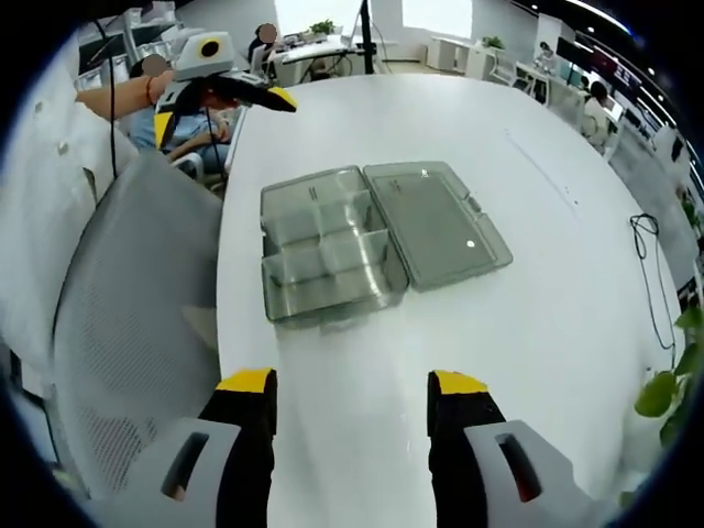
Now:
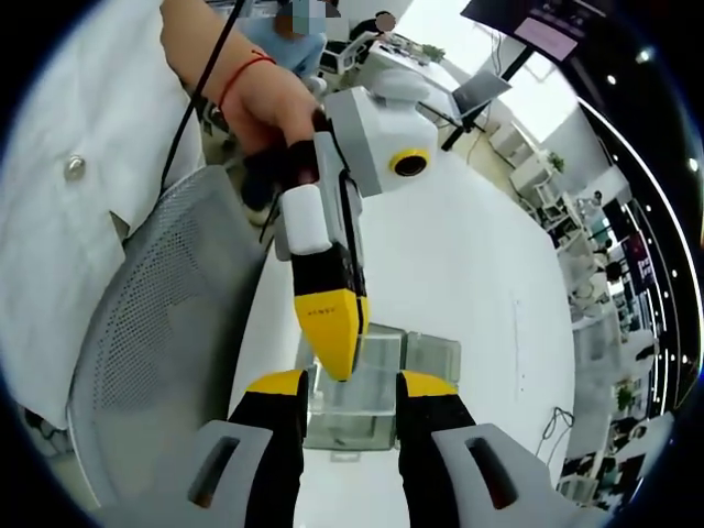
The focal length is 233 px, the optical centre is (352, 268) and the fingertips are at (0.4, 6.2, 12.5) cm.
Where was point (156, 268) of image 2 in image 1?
[120, 245]
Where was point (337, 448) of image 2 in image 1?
[328, 313]
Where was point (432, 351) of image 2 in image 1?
[414, 182]
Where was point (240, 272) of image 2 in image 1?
[207, 224]
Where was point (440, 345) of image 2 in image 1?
[422, 174]
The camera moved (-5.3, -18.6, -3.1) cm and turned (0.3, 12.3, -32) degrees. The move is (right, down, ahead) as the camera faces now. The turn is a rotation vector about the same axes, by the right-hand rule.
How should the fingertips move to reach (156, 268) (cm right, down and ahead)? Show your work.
In image 1: (120, 245)
Lens distortion: too large to triangulate
Estimated depth ≈ 14.1 cm
Right of the camera ≈ -16.1 cm
Down from the camera ≈ 0.0 cm
Offset = (right, down, depth) − fingertips = (-16.1, 0.0, 14.1) − (0.4, 6.2, 12.5) = (-16.5, -6.2, 1.6) cm
Is that point where the fingertips would close? no
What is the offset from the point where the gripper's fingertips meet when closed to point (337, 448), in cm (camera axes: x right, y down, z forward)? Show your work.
In image 1: (328, 313)
Lens distortion: too large to triangulate
Estimated depth ≈ 19.8 cm
Right of the camera ≈ -1.7 cm
Down from the camera ≈ 19.6 cm
Offset = (right, down, depth) − fingertips = (-1.7, 19.6, 19.8) − (0.4, 6.2, 12.5) = (-2.1, 13.4, 7.3) cm
Is that point where the fingertips would close? no
